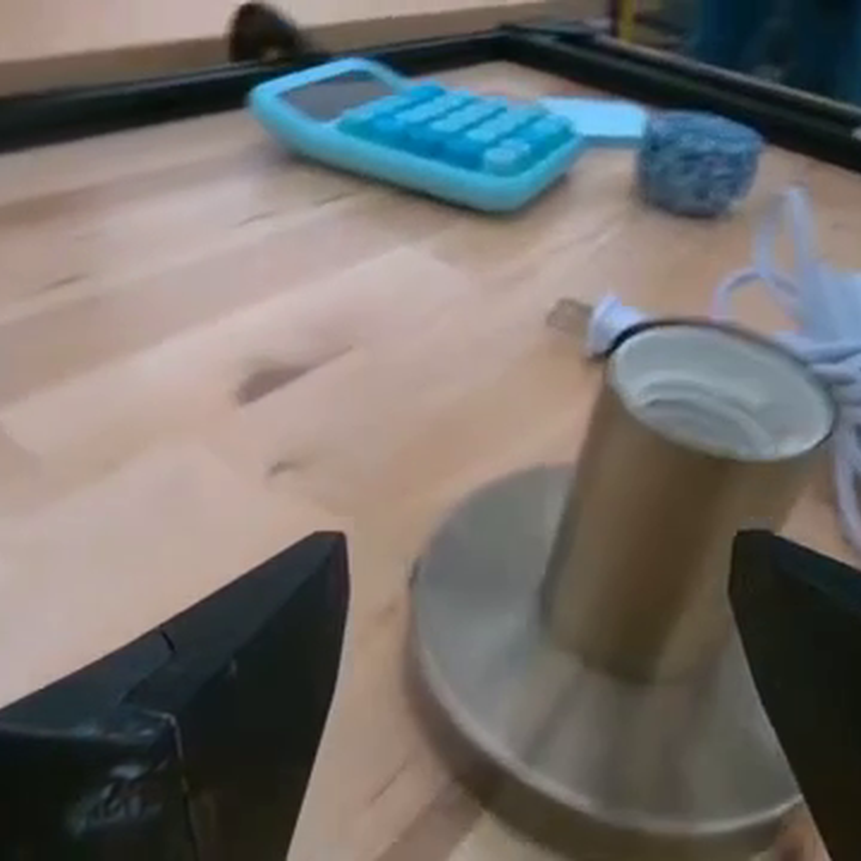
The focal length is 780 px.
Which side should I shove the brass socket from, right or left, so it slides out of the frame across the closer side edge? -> Left.
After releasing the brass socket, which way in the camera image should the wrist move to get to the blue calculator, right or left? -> Left.
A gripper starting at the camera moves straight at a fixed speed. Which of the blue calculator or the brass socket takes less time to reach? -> The brass socket.
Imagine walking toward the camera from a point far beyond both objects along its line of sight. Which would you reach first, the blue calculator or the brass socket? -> The blue calculator.
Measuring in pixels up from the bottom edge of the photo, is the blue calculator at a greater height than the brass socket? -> Yes.
